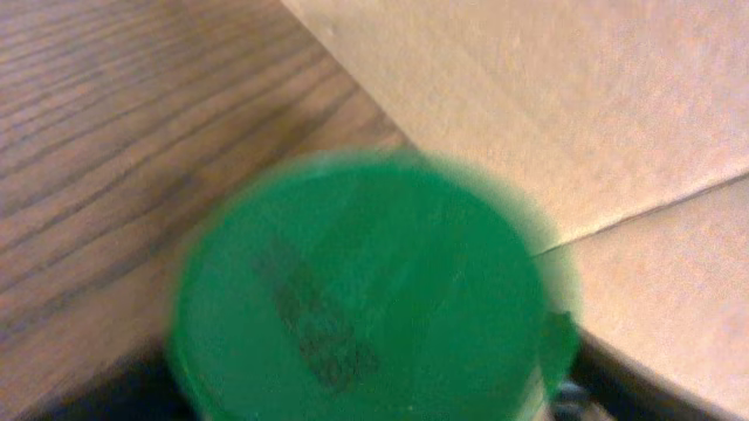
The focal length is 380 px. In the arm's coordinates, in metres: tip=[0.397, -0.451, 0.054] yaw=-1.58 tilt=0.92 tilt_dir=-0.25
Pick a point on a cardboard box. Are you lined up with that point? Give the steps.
Cardboard box: pixel (562, 105)
Where the gripper would land if it went straight down: (325, 364)
Error right in the picture ≈ 0.065 m
Error up in the picture ≈ 0.082 m
Picture right, in the arm's axes = (cos(yaw), sin(yaw)) = (cos(-1.58), sin(-1.58)) = (-0.009, -1.000)
Picture up, in the arm's axes = (-sin(yaw), cos(yaw)) = (1.000, -0.009)
Move = error right * picture right + error up * picture up = 0.065 * (-0.009, -1.000) + 0.082 * (1.000, -0.009) = (0.081, -0.066) m
Target = tip + move = (0.397, -0.451) + (0.081, -0.066) = (0.478, -0.517) m
Distance to move = sqrt(0.081^2 + (-0.066)^2) = 0.104 m
Lined up (within 0.02 m)? 0.104 >= 0.02, so no
